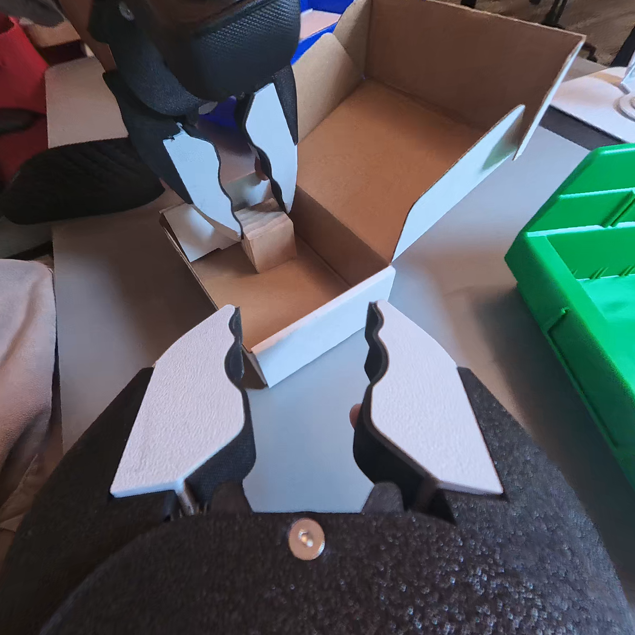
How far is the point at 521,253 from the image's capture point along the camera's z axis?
0.216 m

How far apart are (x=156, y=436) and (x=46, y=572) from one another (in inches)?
1.05

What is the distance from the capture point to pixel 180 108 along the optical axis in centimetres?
16.0

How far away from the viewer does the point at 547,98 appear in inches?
6.55

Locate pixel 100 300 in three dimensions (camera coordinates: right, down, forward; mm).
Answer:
(-191, -14, 258)

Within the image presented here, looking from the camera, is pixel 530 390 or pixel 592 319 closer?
pixel 592 319

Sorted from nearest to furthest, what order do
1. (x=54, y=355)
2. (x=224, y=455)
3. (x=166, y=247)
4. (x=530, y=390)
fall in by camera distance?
1. (x=224, y=455)
2. (x=530, y=390)
3. (x=54, y=355)
4. (x=166, y=247)

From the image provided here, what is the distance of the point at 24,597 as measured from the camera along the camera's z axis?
0.142 ft

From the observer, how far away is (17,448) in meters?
0.183

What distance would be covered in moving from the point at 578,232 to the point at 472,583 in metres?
0.245

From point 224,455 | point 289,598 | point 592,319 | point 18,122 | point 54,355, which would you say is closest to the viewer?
point 289,598

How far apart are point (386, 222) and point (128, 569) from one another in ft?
0.687

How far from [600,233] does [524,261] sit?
0.054m

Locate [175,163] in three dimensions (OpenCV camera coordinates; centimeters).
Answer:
(-8.6, -9.1, 18.1)

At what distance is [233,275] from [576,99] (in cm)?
48.8

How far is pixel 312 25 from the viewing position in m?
0.454

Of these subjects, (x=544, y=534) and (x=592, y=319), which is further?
(x=592, y=319)

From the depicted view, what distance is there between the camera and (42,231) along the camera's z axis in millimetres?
384

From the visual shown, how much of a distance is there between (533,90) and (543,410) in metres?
0.186

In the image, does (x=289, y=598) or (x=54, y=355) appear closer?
(x=289, y=598)

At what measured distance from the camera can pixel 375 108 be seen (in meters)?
0.246

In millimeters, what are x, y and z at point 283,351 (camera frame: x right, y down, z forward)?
(-21, 21, 181)

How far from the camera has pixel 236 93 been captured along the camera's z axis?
10.0 cm
